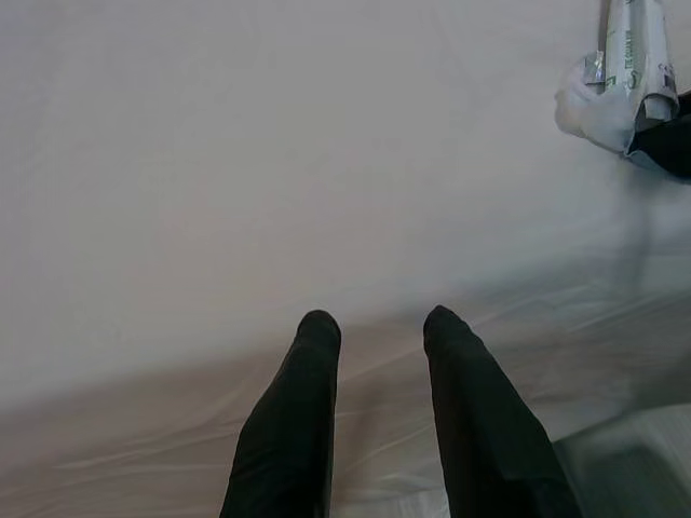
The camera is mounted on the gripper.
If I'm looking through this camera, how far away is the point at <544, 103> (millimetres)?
220
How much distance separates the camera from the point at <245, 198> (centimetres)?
20.5
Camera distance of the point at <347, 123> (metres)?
0.222
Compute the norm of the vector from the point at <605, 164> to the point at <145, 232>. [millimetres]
214
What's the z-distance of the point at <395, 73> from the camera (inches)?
9.3
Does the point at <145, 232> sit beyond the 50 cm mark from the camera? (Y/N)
N
